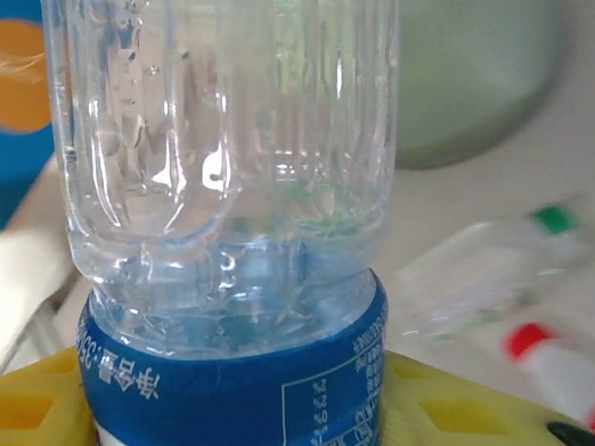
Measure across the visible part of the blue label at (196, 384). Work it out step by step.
Real span ≈ 4.6 cm
Endpoints: (83, 384), (381, 384)
Apparent span = 381 - 83 = 298 px
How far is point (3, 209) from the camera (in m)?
0.708
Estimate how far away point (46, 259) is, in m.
0.775
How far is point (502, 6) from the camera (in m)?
0.293
